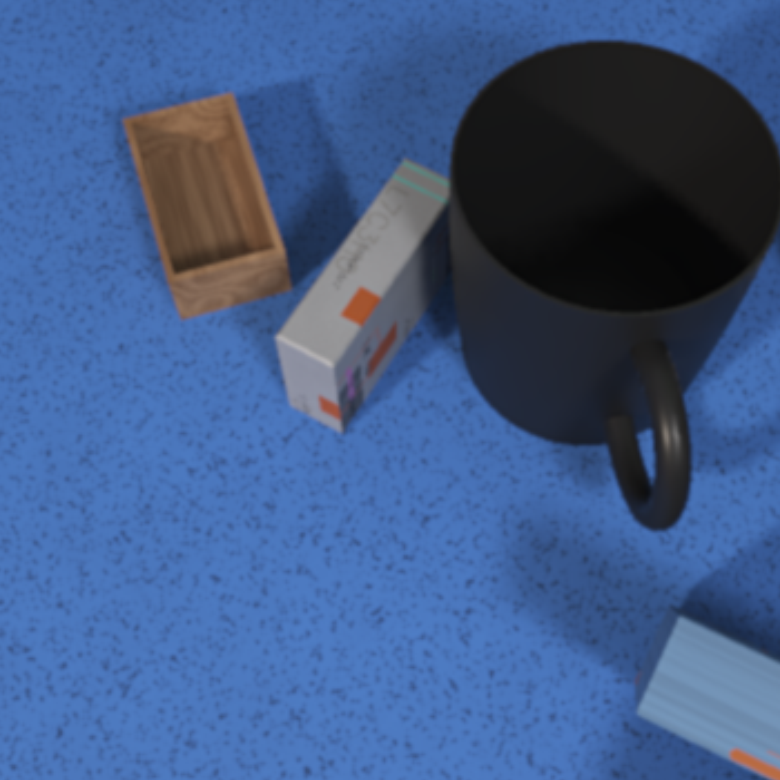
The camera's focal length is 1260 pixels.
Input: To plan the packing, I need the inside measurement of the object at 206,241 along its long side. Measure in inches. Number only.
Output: 2.5
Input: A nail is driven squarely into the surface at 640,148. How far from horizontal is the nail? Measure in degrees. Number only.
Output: 3
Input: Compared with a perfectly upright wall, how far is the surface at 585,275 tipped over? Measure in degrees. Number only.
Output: 90
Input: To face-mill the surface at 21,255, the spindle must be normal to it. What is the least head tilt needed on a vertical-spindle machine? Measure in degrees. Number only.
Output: 0
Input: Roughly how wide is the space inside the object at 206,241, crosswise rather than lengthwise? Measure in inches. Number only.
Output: 1.3
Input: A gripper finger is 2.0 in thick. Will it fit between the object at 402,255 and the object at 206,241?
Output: no
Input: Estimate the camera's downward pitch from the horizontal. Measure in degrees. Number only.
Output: 64
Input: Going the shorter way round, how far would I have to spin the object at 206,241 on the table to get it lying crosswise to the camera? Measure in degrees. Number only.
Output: 73
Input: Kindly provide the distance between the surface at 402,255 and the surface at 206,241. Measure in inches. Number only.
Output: 3.5
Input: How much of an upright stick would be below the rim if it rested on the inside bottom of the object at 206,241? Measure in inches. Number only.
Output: 0.9
